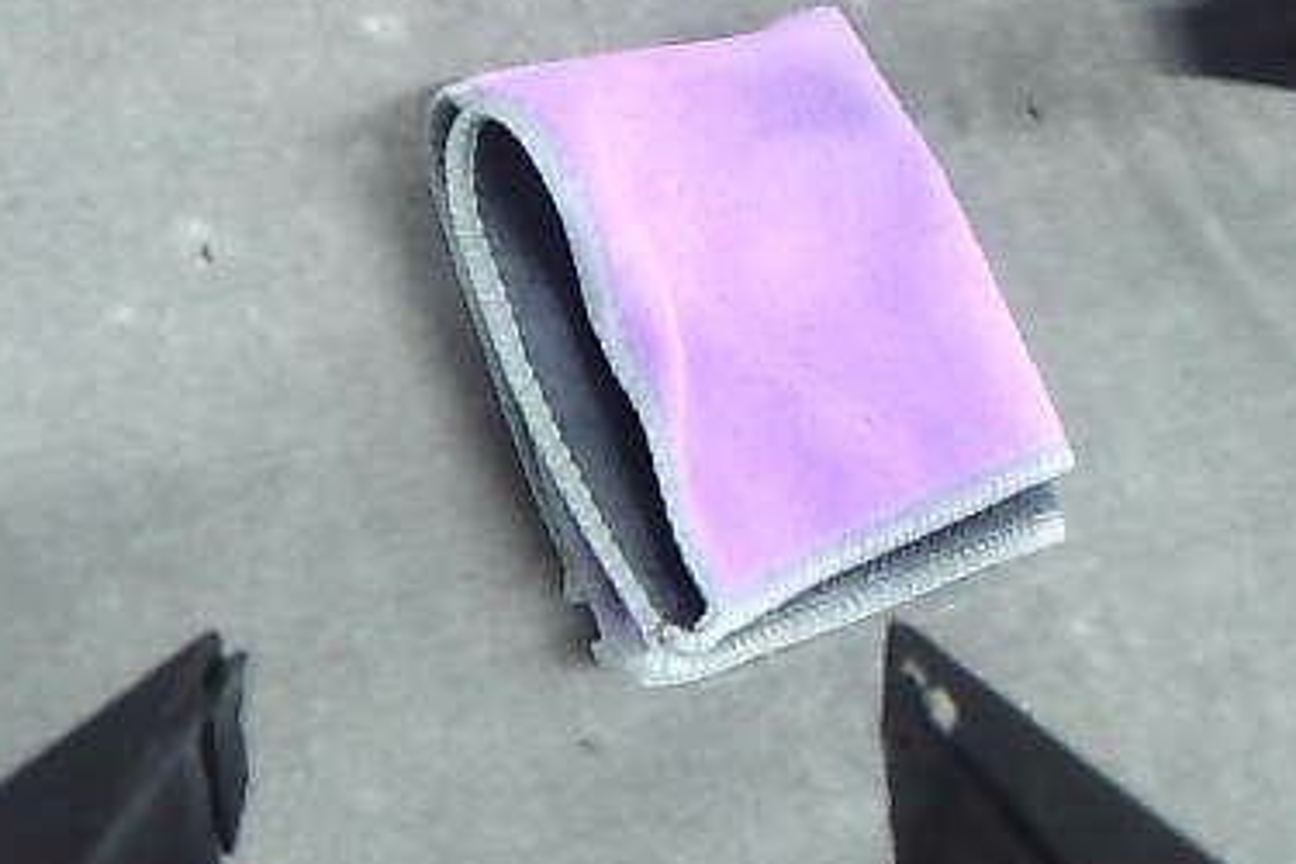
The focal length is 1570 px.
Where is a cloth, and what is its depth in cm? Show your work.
Location: (772, 326)
Edge pixels: (652, 50), (852, 621)
Size in the image = √((852 − 652)² + (621 − 50)²) = 605 px
True size ≈ 13.2 cm
Depth = focal length × true size ÷ size in the image = 1570 × 13.2 ÷ 605 = 34.3 cm
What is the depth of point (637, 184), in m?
0.333
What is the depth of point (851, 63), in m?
0.372
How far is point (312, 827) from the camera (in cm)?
28.1
